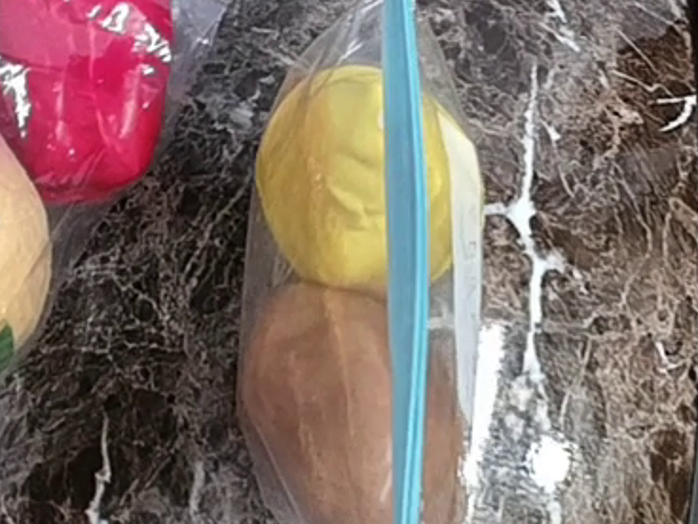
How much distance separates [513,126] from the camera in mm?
312

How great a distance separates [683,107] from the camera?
362 mm

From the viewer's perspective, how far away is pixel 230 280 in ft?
0.79

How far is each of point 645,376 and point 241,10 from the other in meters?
0.26

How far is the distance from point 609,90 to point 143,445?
12.04 inches

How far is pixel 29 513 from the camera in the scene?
188 millimetres

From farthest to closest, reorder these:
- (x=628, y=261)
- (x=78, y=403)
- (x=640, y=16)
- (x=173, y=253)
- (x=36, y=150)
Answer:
(x=640, y=16) → (x=628, y=261) → (x=173, y=253) → (x=78, y=403) → (x=36, y=150)

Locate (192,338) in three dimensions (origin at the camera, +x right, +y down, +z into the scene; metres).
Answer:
(-0.056, 0.028, 0.229)

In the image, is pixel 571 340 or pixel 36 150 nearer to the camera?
pixel 36 150

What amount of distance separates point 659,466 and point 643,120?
0.20 meters

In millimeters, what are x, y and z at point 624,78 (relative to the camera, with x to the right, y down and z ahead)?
(165, -109, 355)

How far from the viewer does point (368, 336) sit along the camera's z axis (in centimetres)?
14.8

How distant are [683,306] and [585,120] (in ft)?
0.37

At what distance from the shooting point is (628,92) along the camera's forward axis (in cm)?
35.2

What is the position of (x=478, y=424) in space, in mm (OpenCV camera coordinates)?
(50, 63, 243)

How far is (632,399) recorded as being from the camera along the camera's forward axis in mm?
266

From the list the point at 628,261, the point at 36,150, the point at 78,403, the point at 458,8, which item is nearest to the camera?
the point at 36,150

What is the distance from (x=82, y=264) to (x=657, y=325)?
25.4 centimetres

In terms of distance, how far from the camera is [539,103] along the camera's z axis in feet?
1.06

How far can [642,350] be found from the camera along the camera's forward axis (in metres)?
0.28

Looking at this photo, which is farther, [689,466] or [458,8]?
[458,8]

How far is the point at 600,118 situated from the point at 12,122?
0.950ft

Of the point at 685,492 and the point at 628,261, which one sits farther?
the point at 628,261
